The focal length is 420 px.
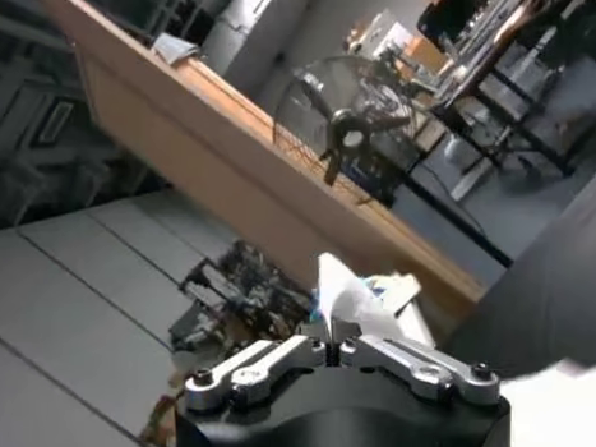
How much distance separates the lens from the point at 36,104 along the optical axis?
4.36 m

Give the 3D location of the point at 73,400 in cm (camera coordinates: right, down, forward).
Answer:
(-204.1, 160.5, 383.3)

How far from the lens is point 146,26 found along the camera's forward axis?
4493 millimetres

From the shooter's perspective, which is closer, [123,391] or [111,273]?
[123,391]

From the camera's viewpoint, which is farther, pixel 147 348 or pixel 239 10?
pixel 239 10

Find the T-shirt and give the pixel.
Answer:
(346, 299)

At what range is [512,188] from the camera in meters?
2.71

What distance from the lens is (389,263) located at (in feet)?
3.84

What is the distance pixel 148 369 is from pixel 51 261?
172.7 centimetres

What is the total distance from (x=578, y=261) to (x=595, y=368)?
0.14 metres

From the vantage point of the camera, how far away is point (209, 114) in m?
1.02

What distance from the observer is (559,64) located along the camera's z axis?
336.9 centimetres

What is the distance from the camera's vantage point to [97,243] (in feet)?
18.19

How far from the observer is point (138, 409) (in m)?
4.13

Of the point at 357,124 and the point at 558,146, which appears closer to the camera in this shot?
the point at 357,124

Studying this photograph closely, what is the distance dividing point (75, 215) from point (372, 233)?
18.519 feet

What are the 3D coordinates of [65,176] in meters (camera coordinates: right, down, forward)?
(-2.915, -0.583, 5.350)

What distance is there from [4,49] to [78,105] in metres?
1.14
